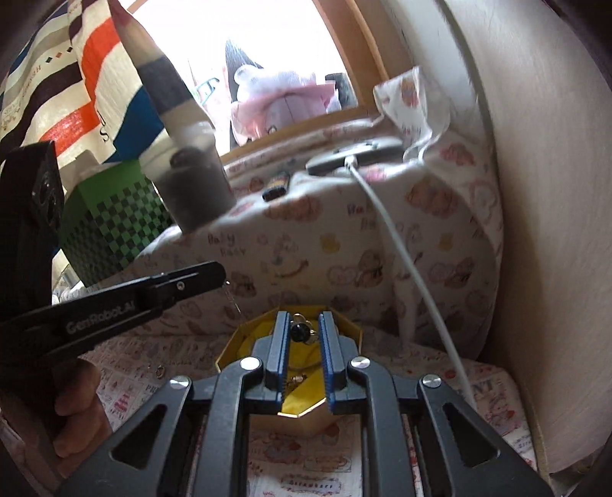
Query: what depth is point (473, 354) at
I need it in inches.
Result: approx. 8.4 inches
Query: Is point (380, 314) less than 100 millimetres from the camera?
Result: nope
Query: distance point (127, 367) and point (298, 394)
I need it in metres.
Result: approx. 0.333 metres
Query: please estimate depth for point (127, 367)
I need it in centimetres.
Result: approx. 28.2 centimetres
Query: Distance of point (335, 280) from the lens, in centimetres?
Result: approx. 21.8 centimetres
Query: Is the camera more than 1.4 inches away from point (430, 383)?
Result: yep
